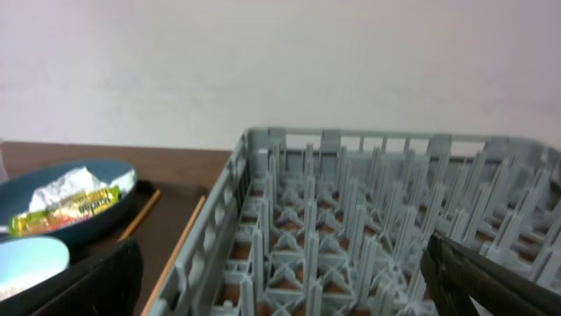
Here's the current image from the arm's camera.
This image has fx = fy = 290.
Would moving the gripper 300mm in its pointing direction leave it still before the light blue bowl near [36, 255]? Nope
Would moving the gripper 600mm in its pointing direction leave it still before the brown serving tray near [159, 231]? Nope
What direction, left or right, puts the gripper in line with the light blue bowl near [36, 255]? left
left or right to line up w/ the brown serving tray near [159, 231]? left
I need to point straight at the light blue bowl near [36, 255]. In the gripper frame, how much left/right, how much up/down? Left: 266mm / down: 156mm
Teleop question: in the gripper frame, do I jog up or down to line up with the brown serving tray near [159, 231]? Down
